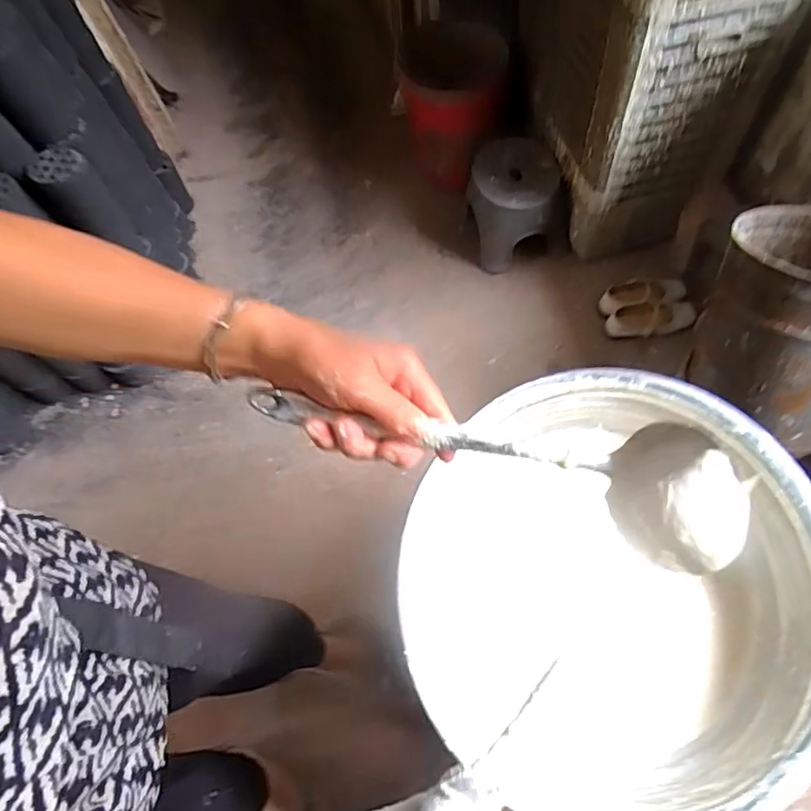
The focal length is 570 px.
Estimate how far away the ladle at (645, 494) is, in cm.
39.4
